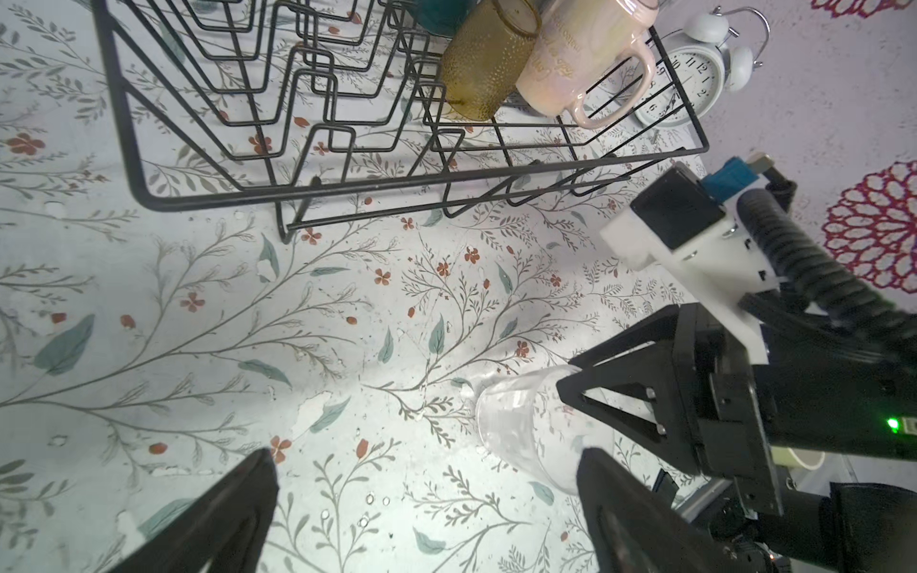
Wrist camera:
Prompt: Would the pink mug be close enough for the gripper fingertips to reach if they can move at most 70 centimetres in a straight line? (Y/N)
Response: Y

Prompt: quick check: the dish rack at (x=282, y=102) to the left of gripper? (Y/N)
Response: Y

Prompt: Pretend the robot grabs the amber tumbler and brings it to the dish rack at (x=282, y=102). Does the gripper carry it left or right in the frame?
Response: left

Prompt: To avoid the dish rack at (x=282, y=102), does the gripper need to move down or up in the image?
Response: down

